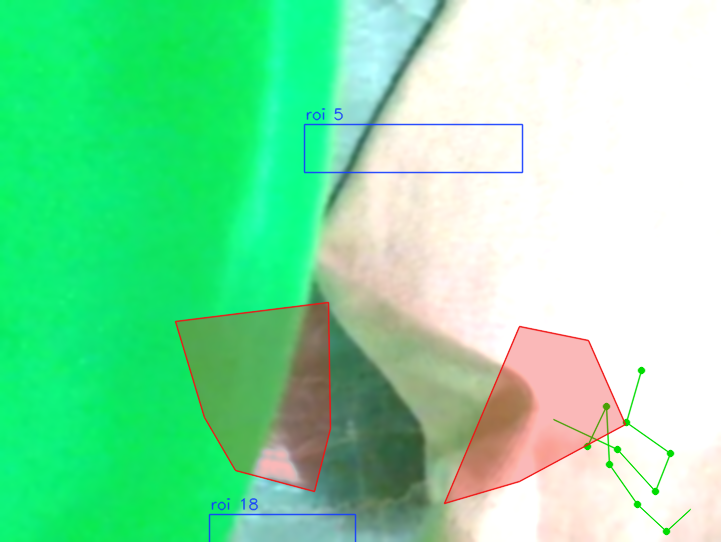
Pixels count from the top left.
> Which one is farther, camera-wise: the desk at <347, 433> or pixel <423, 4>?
The desk at <347, 433>.
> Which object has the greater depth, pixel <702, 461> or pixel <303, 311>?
Pixel <702, 461>.
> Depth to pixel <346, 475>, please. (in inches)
~6.0 inches.
